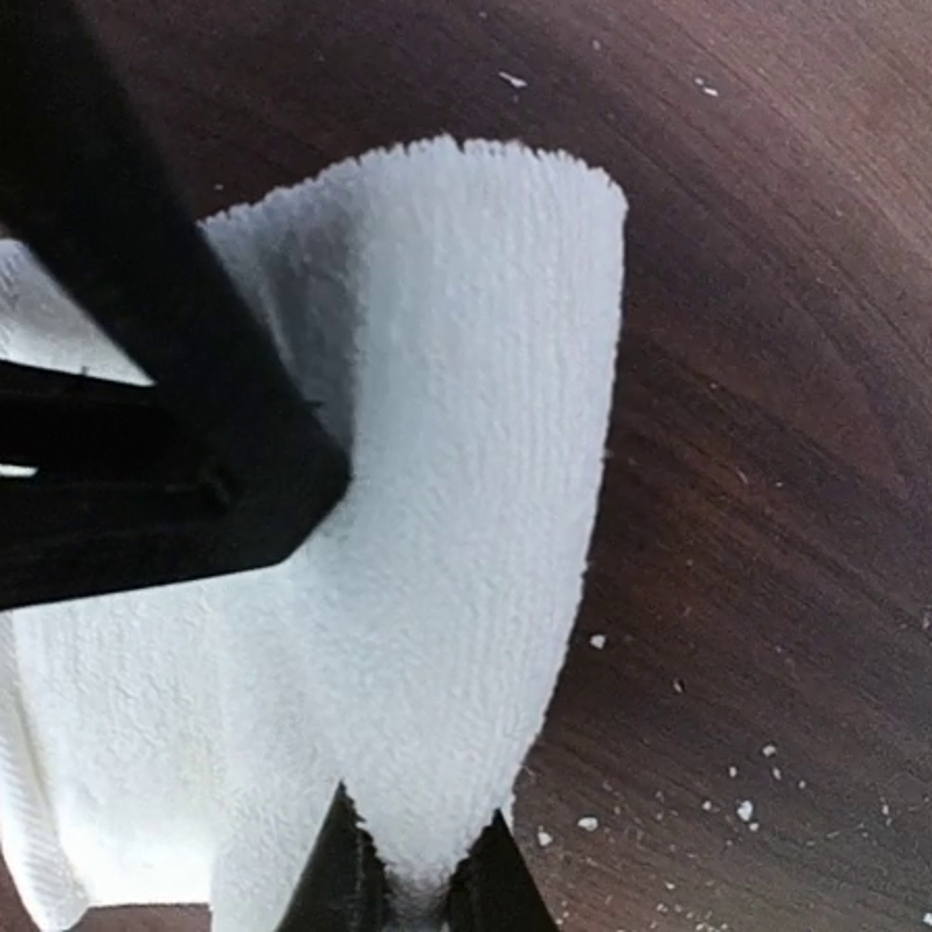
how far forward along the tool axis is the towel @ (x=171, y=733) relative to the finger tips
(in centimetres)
Roughly 2.0 centimeters.

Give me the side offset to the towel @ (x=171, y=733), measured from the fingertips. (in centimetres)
4.4 centimeters left.

